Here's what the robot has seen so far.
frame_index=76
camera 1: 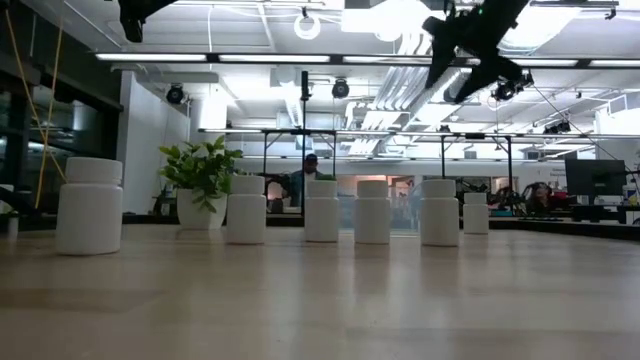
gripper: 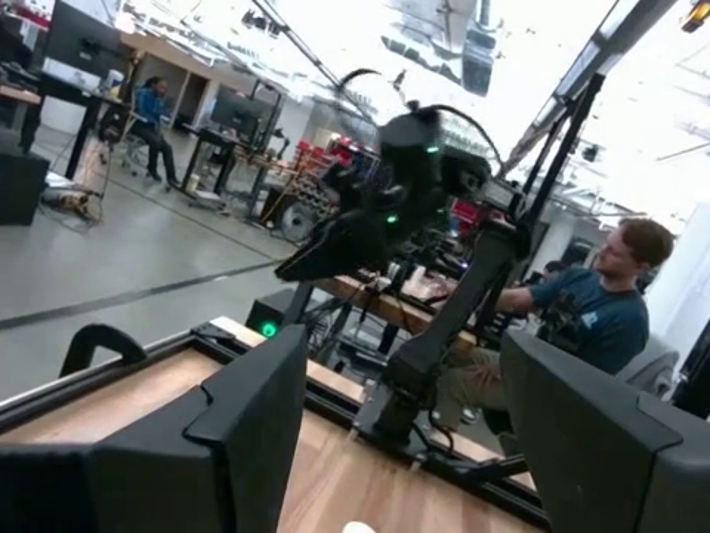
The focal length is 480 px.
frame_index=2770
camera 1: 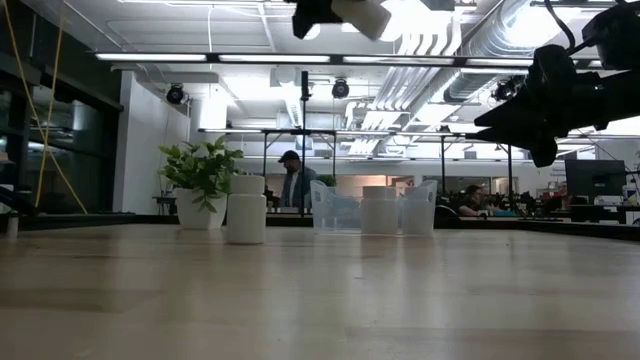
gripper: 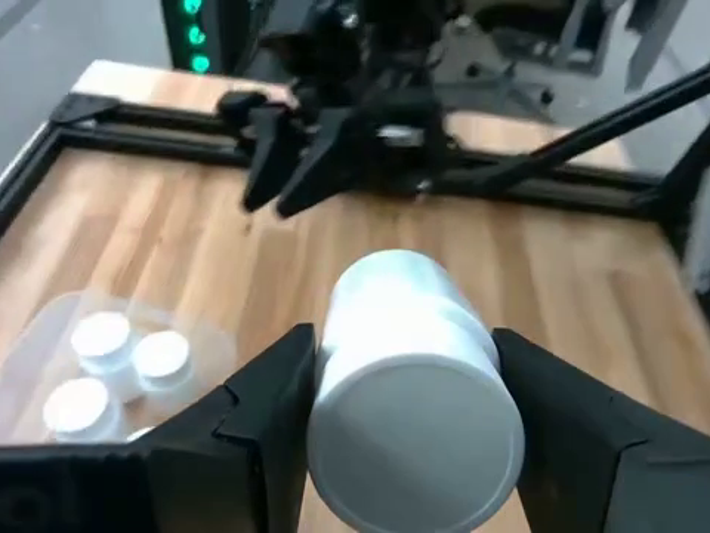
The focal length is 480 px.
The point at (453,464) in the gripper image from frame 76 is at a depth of 76 centimetres.
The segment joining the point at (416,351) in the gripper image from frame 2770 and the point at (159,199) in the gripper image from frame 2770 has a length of 52 centimetres.
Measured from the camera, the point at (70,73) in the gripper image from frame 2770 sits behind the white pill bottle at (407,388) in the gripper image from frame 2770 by 215 centimetres.
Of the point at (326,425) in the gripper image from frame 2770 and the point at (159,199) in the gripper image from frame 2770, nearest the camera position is the point at (326,425) in the gripper image from frame 2770.
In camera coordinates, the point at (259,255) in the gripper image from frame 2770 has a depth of 50 centimetres.
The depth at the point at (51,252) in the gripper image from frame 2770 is 47 centimetres.
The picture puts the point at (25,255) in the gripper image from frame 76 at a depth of 309 centimetres.
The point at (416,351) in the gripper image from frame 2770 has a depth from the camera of 8 centimetres.
